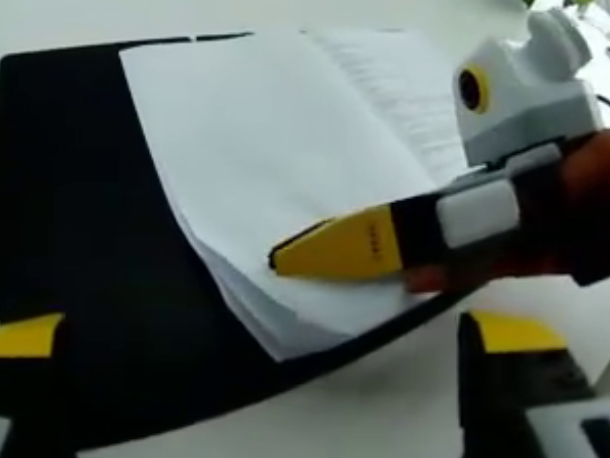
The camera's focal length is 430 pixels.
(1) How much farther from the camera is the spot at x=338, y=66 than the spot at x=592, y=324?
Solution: Estimated 0.111 meters.
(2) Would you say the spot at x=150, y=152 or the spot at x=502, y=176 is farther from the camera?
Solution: The spot at x=150, y=152 is further.
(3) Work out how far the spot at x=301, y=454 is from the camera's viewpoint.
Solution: Looks like 0.188 meters.
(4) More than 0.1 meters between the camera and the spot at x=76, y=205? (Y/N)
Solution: Y.
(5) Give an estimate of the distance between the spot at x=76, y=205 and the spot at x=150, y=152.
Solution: 0.066 meters or so.
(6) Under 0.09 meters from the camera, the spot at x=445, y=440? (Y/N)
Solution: N.
